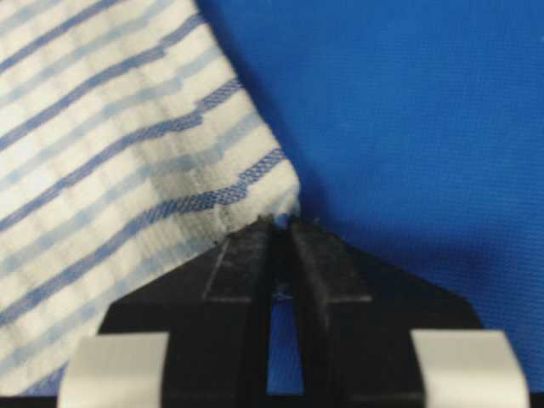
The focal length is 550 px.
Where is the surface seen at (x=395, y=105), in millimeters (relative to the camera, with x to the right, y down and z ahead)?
(36, -30, 157)

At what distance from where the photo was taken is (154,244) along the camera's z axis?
0.537 feet

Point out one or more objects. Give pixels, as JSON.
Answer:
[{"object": "towel", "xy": [110, 144]}]

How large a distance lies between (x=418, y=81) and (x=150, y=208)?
0.086 meters

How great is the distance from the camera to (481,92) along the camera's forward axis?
0.500 ft

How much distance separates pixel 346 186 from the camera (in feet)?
0.508

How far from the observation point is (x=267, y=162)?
16.8 centimetres

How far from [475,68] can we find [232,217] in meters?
0.081

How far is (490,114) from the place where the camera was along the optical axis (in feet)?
0.494

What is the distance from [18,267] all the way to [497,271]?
137mm

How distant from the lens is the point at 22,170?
6.92 inches

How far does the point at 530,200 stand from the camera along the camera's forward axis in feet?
0.470

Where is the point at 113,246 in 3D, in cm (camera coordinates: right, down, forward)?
(-4.7, 1.0, 16.6)

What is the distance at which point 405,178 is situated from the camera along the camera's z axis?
0.151m

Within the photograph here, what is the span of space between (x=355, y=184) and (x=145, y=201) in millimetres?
63
